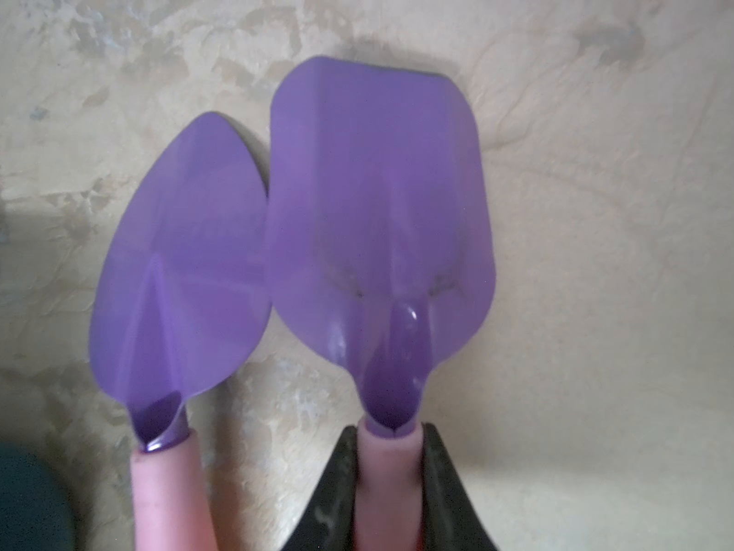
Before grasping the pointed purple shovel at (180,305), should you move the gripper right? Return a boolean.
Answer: False
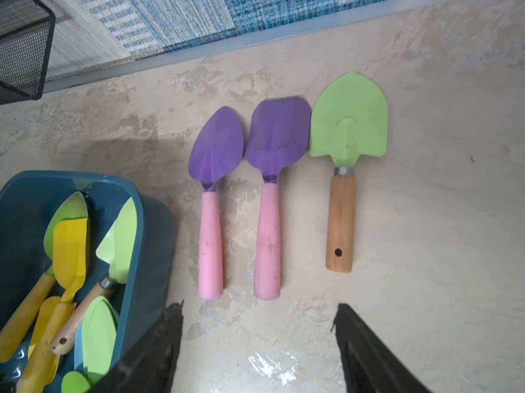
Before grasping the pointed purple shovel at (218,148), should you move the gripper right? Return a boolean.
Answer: False
